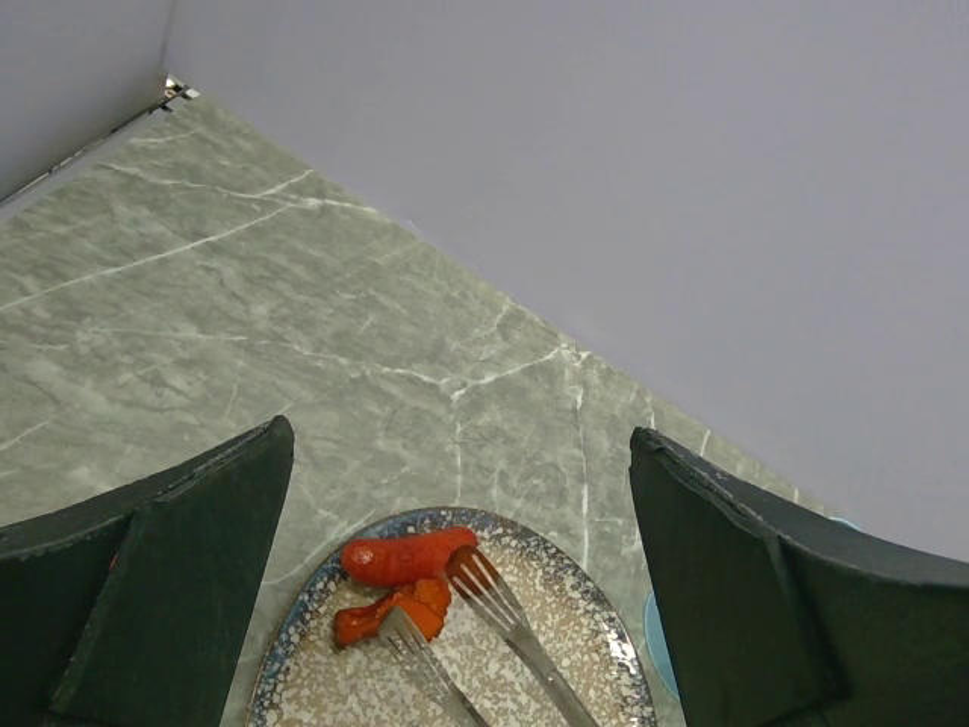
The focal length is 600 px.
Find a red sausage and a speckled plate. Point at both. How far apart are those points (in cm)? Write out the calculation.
Red sausage: at (385, 561), depth ≈ 34.3 cm
Speckled plate: at (311, 685), depth ≈ 31.3 cm
Gap in the image plane ≈ 6.6 cm
Depth gap = 34.3 − 31.3 = 3.0 cm
Distance = √(gap in the image plane² + depth gap²) = √(6.6² + 3.0²) = 7.2 cm
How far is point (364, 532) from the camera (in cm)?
36.4
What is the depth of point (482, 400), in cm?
51.1
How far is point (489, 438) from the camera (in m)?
0.49
